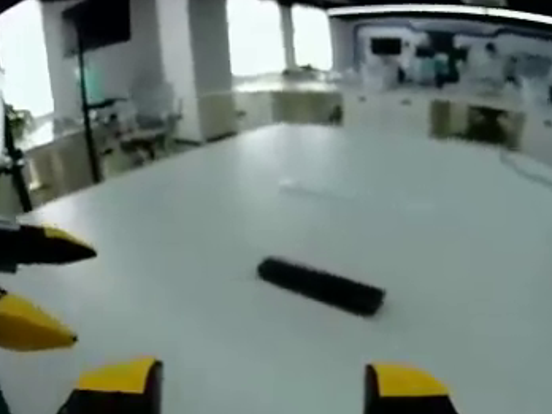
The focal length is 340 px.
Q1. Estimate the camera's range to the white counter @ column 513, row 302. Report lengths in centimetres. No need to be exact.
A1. 31

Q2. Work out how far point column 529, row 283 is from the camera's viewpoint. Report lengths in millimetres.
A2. 332

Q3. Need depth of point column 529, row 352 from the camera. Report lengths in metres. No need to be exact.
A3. 0.24

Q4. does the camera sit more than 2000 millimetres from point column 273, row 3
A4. Yes.

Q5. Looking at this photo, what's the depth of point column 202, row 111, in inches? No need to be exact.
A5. 141

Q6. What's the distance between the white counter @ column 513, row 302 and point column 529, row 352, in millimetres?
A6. 82

